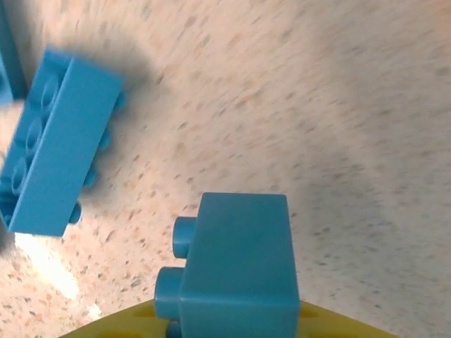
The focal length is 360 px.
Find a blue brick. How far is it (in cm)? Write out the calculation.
Pixel: (73, 96)
Endpoints: (28, 232), (88, 62)
Size in pixels = sqrt((88 - 28)^2 + (232 - 62)^2) = 180 px
Physical size: about 6.2 cm
Depth = focal length * physical size / size in pixels = 360 * 6.2 / 180 = 12.4 cm
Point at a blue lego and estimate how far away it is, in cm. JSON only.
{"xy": [233, 298], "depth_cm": 5.9}
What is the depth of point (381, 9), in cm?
16.6
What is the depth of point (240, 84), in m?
0.16
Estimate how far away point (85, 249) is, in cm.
16.1
